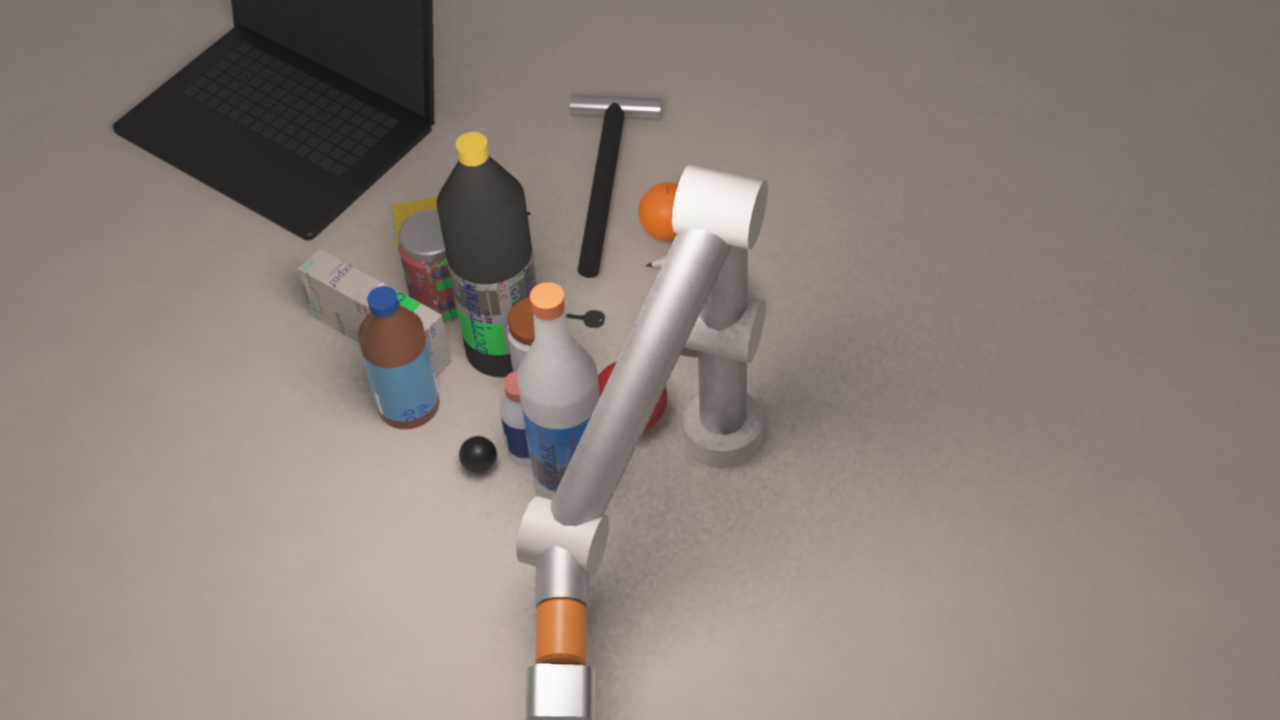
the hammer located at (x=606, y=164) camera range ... 1.99 m
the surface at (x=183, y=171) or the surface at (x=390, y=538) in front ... the surface at (x=390, y=538)
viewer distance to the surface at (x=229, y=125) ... 2.07 m
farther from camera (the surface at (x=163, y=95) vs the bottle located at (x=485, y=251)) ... the surface at (x=163, y=95)
